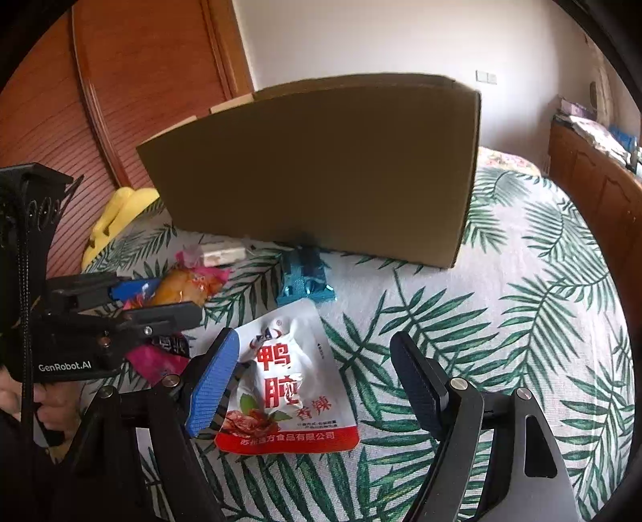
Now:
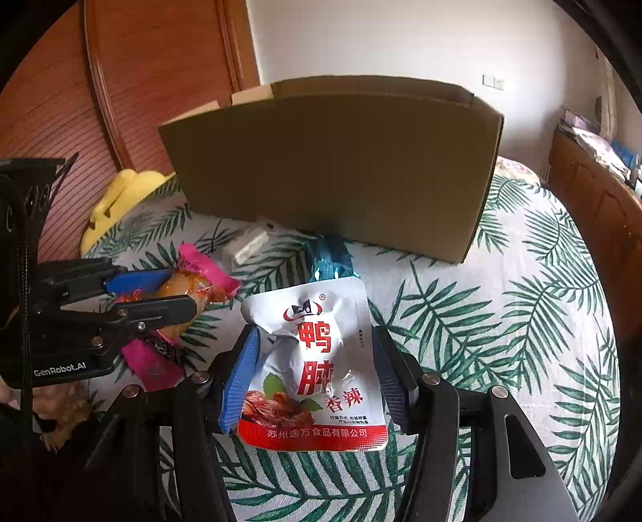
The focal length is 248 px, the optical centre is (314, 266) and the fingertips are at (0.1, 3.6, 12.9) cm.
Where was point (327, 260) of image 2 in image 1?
[298, 274]
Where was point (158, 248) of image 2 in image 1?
[144, 267]
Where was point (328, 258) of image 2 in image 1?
[299, 272]
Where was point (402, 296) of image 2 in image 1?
[382, 309]
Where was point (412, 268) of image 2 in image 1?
[395, 276]
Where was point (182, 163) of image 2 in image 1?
[164, 181]
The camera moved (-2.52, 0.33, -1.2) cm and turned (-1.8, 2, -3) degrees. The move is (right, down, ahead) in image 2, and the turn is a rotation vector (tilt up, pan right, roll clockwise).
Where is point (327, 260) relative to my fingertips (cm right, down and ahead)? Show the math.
Match in image 1: (298, 274)
Lens distortion: small
With the camera's turn undone = (298, 274) rotated by (1.8, -2, 3) degrees = (289, 265)
Shift in x = 289 − 327 = -38 px
Pixels from centre = 289 − 314 = -25 px
Depth = (focal length × move right − pixels from centre × move ahead) / shift = (248 × (-2.52) − (-25) × (-1.2)) / (-38) = (-624.96 − 30) / (-38) = -654.96 / (-38) = 17.2 cm
Right of the camera = (x − centre x) × depth / focal length = (327 − 314) × 17.2 / 248 = 0.9 cm
Down from the camera = (y − centre y) × depth / focal length = (260 − 266) × 17.2 / 248 = -0.4 cm
From the fingertips = (right, down, depth) − fingertips = (0.9, -0.4, 17.2) − (0.1, 3.6, 12.9) = (0.8, -4.0, 4.3) cm
Between the fingers? no
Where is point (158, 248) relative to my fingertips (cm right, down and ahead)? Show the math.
Match in image 1: (144, 267)
Lens distortion: too large to triangulate
Estimated depth ≈ 23.9 cm
Right of the camera ≈ -17.6 cm
Down from the camera ≈ -2.0 cm
From the fingertips = (right, down, depth) − fingertips = (-17.6, -2.0, 23.9) − (0.1, 3.6, 12.9) = (-17.7, -5.6, 11.0) cm
Between the fingers? no
